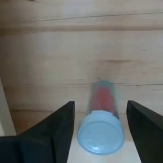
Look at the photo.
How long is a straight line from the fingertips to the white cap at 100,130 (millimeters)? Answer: 24 millimeters
